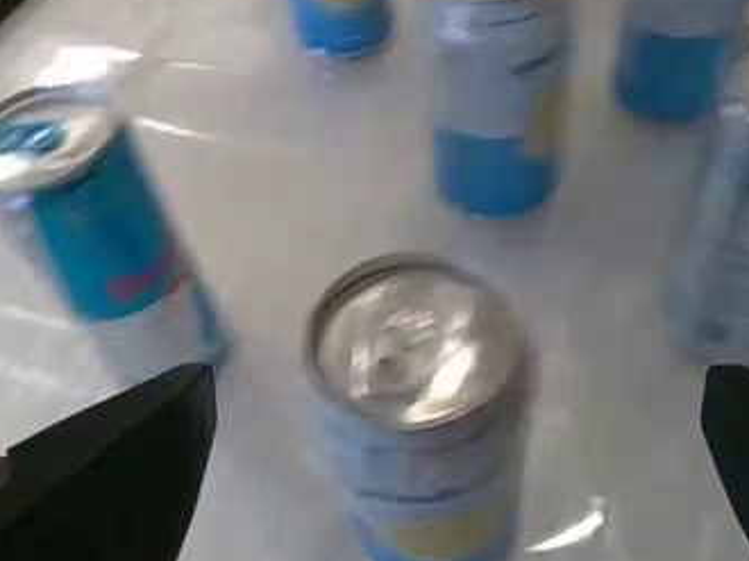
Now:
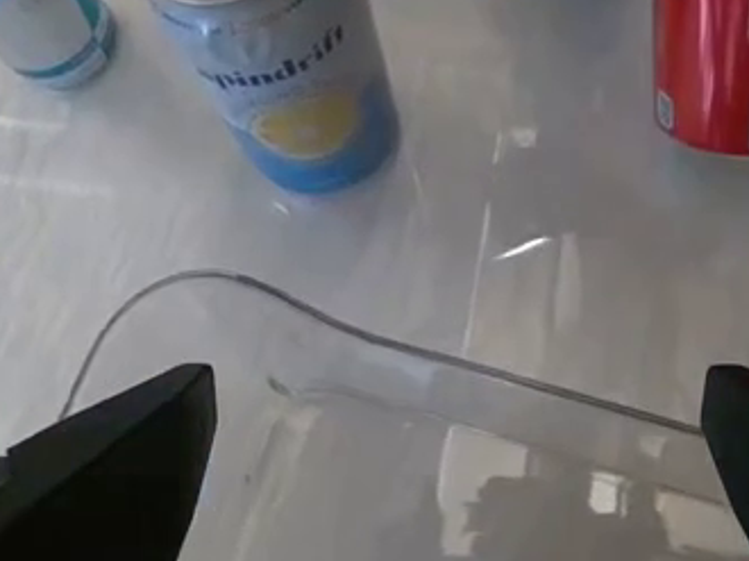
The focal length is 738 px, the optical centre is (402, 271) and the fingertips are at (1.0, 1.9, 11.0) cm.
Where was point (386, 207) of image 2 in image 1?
out of view
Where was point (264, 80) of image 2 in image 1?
[412, 501]
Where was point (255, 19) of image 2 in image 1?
[423, 448]
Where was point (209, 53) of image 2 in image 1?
[361, 469]
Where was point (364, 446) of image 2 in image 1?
out of view
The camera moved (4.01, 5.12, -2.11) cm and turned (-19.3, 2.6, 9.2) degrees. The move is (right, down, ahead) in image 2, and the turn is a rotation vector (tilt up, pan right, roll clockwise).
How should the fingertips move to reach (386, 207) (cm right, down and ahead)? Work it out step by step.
Same point in image 1: out of view, so can't triangulate
Estimated depth: about 31.0 cm
Right of the camera = (x - centre x) * depth / focal length = (386 - 402) * 31.0 / 738 = -0.7 cm
Down from the camera = (y - centre y) * depth / focal length = (207 - 271) * 31.0 / 738 = -2.7 cm
Offset = (right, down, depth) - fingertips = (-0.7, -2.7, 31.0) - (1.0, 1.9, 11.0) = (-1.7, -4.6, 20.0) cm
Would the fingertips close on that exact spot? no
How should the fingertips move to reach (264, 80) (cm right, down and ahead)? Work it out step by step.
Same point in image 1: (412, 501)
Lens distortion: small
With the camera's turn undone = (412, 501) rotated by (19.3, -2.6, -9.2) degrees = (394, 245)
Shift in y = 245 - 80 = 165 px
Pixels from centre = 245 - 271 = -26 px
Depth = (focal length * move down - pixels from centre * move ahead) / shift = (738 * 5.12 - (-26) * (-2.11)) / 165 = (3778.56 - 54.86) / 165 = 3723.7 / 165 = 22.6 cm
Right of the camera = (x - centre x) * depth / focal length = (264 - 402) * 22.6 / 738 = -4.2 cm
Down from the camera = (y - centre y) * depth / focal length = (80 - 271) * 22.6 / 738 = -5.8 cm
Offset = (right, down, depth) - fingertips = (-4.2, -5.8, 22.6) - (1.0, 1.9, 11.0) = (-5.2, -7.7, 11.6) cm
Would the fingertips close on that exact spot? no
